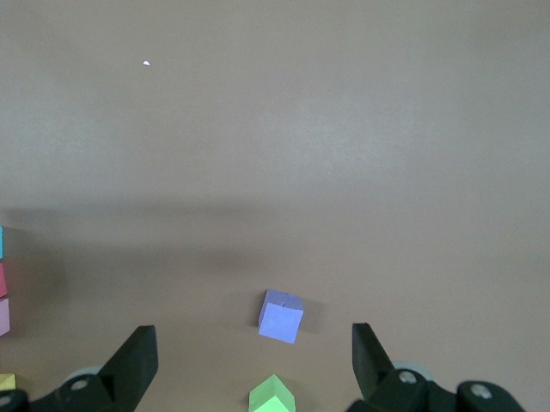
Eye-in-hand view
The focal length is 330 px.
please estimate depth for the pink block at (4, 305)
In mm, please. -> 594 millimetres
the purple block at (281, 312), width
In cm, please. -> 6.5 centimetres
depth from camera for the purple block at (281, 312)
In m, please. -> 0.542 metres
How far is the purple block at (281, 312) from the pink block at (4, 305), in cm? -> 50.0 centimetres
